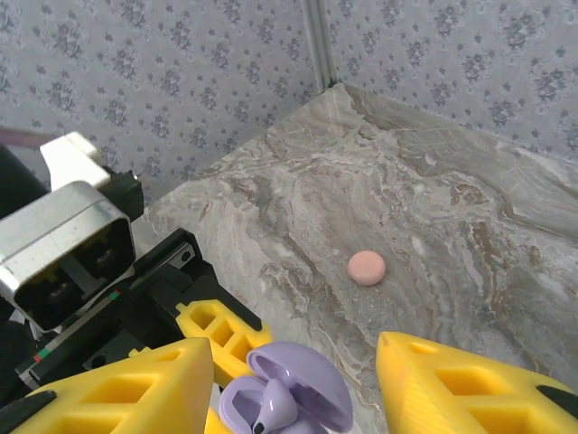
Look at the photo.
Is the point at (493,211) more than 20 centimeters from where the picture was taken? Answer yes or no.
yes
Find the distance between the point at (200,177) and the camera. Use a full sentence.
The camera sees the point at (200,177) at a depth of 71.8 centimeters.
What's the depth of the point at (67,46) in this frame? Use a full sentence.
Along the camera's viewing axis, the point at (67,46) is 55.3 centimeters out.
